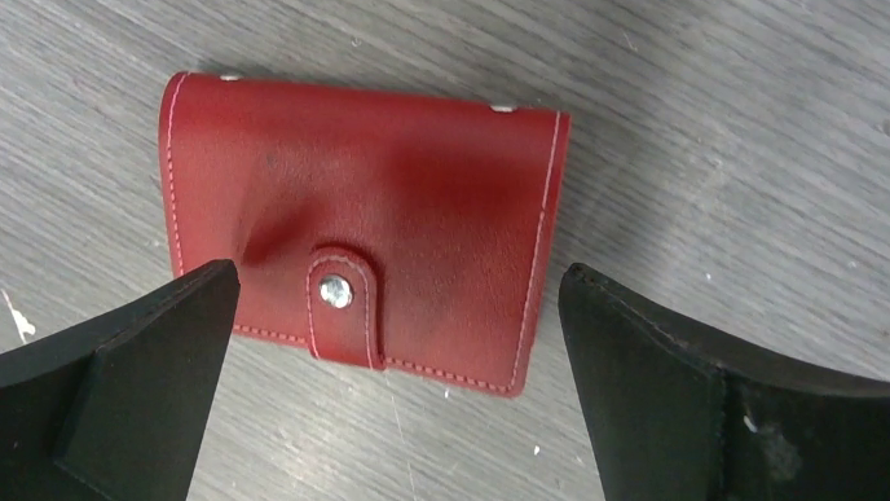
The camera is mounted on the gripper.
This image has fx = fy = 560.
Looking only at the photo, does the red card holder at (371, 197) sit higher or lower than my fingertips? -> Higher.
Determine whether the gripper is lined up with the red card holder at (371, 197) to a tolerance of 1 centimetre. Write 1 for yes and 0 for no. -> 0
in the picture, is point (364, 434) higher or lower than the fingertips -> Lower.
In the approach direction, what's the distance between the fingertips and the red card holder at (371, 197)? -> 0.8 centimetres.
